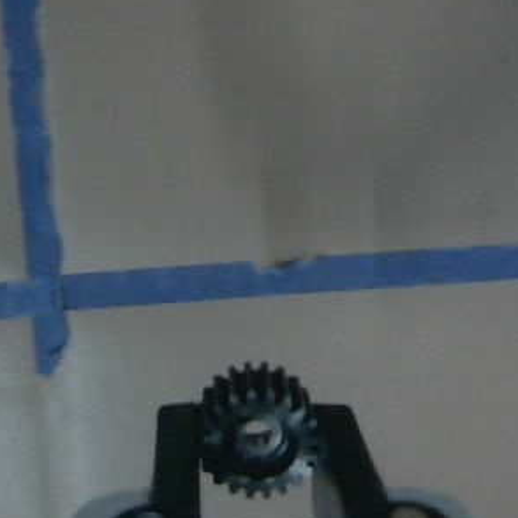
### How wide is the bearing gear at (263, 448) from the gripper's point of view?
Around 2.0 cm

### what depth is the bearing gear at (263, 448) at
Around 15.0 cm

